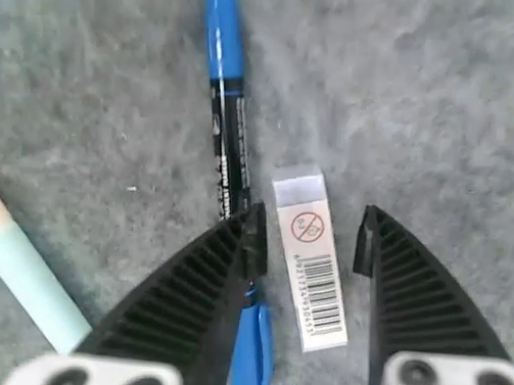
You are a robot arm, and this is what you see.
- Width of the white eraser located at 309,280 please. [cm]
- 1.7 cm
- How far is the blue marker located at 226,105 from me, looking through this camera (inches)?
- 5.6 in
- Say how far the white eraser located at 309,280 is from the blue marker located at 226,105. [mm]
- 64 mm
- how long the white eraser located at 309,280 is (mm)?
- 63 mm
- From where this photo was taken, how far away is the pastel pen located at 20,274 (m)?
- 0.149 m
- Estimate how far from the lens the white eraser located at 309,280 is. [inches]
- 6.1 in
